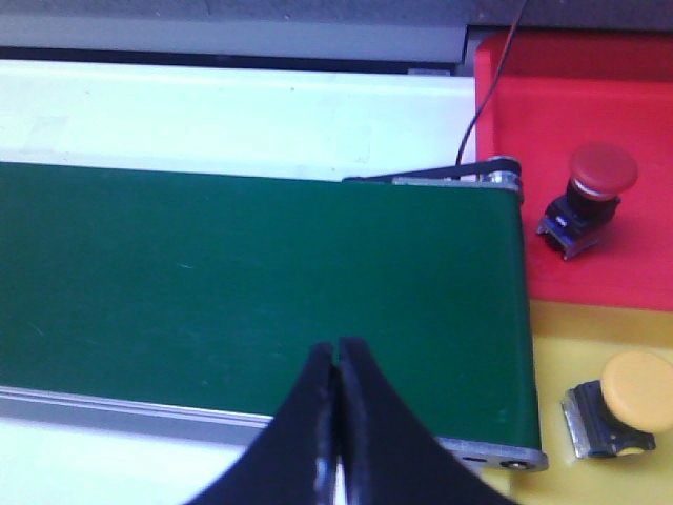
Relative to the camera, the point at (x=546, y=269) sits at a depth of 353 mm.
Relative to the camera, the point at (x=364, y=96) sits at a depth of 463 mm.
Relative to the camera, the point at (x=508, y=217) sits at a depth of 299 mm.
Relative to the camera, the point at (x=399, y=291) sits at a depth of 280 mm.
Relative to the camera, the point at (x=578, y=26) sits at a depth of 404 mm.
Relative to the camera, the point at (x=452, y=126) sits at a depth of 436 mm.
